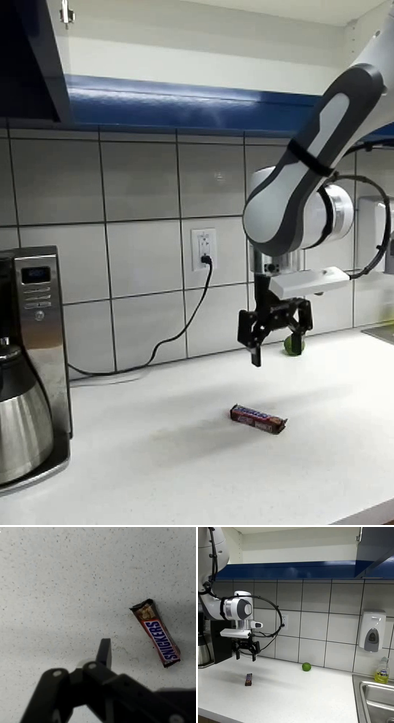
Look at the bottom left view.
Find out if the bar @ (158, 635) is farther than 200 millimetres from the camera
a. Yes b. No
a
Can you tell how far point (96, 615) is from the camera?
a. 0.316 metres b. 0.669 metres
a
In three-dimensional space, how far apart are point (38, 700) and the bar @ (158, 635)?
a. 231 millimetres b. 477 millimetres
a
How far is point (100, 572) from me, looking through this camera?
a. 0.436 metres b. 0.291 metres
b
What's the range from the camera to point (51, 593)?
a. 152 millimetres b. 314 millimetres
b
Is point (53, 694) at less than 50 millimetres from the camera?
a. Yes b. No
b
